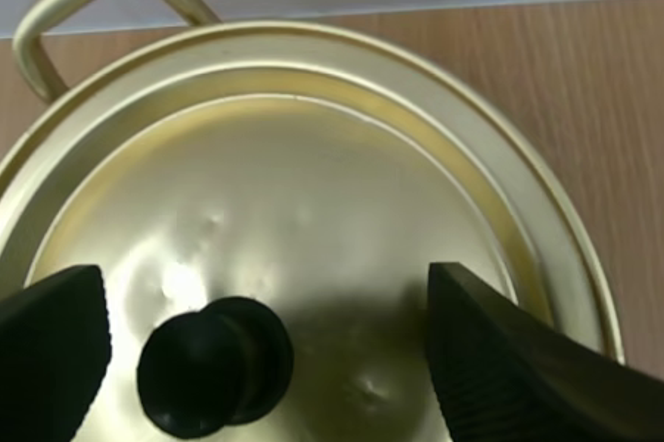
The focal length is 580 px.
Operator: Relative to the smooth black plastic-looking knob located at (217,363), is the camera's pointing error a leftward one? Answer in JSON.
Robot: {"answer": "no"}
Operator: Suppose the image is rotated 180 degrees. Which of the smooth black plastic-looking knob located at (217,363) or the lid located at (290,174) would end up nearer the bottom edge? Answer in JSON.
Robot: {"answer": "the lid"}
